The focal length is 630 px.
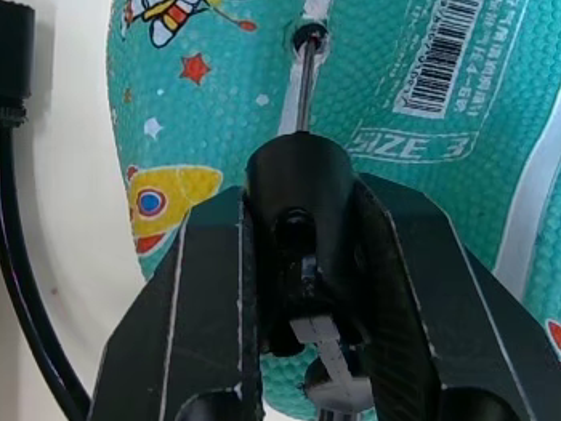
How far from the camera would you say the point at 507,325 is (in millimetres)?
69

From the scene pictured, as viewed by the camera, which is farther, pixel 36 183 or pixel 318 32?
pixel 36 183

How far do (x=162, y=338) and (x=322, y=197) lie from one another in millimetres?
33

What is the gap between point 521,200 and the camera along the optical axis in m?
0.120

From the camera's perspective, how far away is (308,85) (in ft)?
0.366

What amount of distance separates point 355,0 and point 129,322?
0.074m

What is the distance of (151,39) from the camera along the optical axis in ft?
0.379

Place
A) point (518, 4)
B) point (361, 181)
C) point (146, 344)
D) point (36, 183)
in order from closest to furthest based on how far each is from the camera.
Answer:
1. point (146, 344)
2. point (361, 181)
3. point (518, 4)
4. point (36, 183)

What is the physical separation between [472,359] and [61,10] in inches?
5.45

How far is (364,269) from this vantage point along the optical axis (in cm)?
8.7

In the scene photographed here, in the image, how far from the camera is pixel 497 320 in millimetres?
69

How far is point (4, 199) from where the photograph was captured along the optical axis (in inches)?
5.85

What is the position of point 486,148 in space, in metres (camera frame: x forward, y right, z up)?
(0.125, 0.040, 0.013)

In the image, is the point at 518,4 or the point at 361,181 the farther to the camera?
the point at 518,4

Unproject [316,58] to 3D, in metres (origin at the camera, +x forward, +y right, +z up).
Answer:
(0.112, 0.007, 0.028)

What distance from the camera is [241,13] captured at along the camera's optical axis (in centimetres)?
11.1

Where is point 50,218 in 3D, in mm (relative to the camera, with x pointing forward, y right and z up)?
(160, -60, -2)

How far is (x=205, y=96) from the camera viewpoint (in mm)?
114

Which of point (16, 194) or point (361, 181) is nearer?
point (361, 181)

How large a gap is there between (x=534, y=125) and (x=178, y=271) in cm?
8.2

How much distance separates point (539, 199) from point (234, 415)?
8.0 cm

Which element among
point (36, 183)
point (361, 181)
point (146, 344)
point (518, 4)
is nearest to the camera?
point (146, 344)

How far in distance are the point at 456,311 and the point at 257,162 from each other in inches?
1.59
